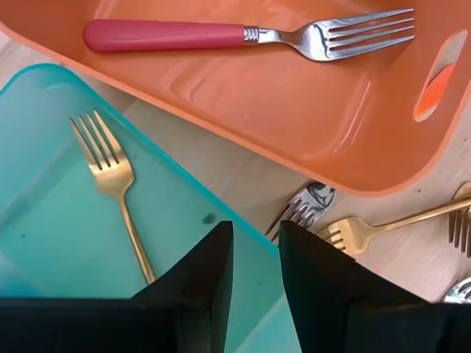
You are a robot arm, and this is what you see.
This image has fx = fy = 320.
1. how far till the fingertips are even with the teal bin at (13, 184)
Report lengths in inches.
It's 3.6 inches.
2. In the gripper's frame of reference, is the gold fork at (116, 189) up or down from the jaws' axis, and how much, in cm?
Shift 2.0 centimeters down.
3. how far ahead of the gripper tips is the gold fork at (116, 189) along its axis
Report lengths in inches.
Still 3.5 inches.
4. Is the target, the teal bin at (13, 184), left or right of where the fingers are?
Confirmed: left.
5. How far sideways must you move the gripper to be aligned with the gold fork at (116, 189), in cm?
It's 7.8 centimeters left.
